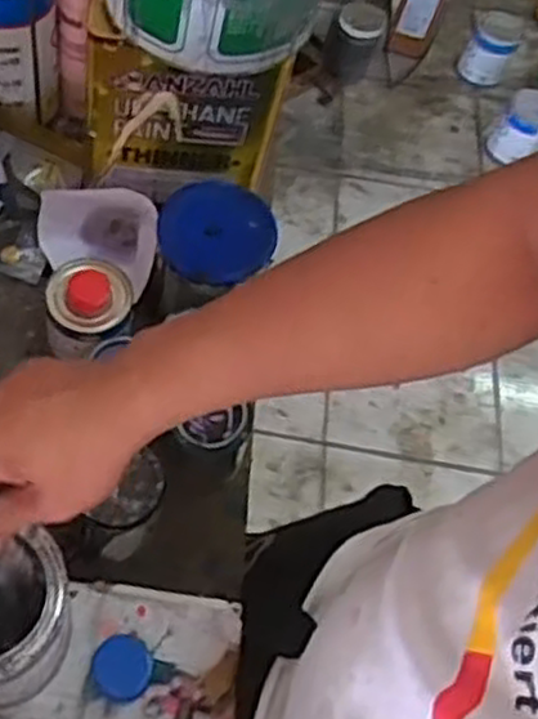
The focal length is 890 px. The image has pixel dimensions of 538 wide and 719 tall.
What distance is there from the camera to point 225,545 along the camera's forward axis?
75.1 cm

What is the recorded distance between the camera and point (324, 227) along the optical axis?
1.795 meters

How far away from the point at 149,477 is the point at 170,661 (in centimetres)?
14.4

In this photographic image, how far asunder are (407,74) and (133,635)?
68.79 inches

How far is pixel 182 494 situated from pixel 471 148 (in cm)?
146.0

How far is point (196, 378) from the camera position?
18.10 inches

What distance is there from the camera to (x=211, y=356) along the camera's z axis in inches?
18.00

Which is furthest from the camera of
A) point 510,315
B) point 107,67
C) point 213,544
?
point 213,544

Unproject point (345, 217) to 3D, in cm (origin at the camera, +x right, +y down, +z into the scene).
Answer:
(15.0, -29.0, 182.5)

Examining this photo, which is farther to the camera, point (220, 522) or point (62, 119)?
point (62, 119)

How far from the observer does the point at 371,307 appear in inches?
17.73

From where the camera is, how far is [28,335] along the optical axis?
78.5 cm

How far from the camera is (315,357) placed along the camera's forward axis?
461 millimetres

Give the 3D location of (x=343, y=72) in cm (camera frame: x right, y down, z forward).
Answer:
(16.4, -64.7, 200.2)

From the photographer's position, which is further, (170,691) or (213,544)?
(213,544)

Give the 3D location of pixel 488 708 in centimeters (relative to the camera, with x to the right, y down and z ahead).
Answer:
(7.1, 11.5, 32.8)

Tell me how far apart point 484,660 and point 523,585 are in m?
0.030

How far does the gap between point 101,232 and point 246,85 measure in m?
0.221

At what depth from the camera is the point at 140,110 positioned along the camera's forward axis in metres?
0.718

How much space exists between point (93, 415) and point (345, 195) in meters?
1.463

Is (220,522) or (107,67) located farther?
(220,522)

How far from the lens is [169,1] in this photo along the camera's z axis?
1.936ft

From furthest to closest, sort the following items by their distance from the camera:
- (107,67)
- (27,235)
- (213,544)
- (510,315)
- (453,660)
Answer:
1. (27,235)
2. (213,544)
3. (107,67)
4. (510,315)
5. (453,660)
